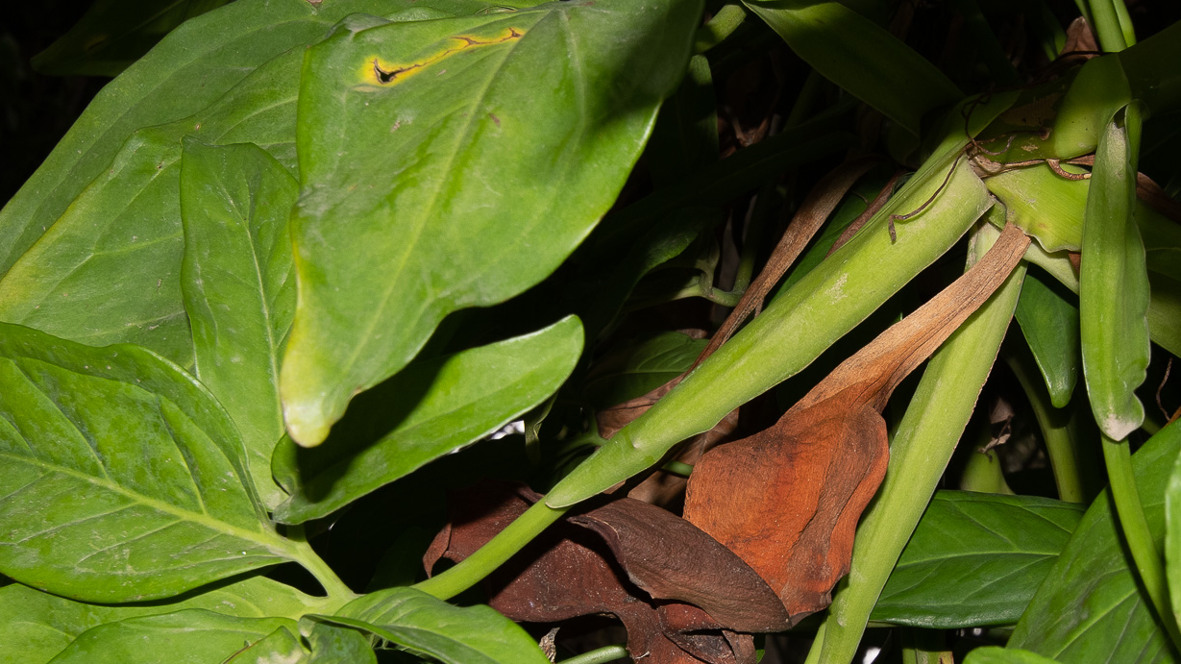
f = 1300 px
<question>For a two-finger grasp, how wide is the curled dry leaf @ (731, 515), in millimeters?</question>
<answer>About 60 millimeters, judging by the image.</answer>
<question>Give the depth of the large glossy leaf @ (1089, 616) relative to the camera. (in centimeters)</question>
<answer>Close to 35.7 centimeters.</answer>
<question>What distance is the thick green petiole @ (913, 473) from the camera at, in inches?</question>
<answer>Somewhere near 17.2 inches.</answer>
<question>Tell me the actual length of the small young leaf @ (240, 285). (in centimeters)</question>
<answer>About 10.6 centimeters, I think.</answer>
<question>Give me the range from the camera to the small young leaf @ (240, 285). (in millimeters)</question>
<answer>381 millimeters, roughly.</answer>
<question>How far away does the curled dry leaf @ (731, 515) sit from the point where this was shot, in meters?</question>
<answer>Roughly 0.424 meters.</answer>
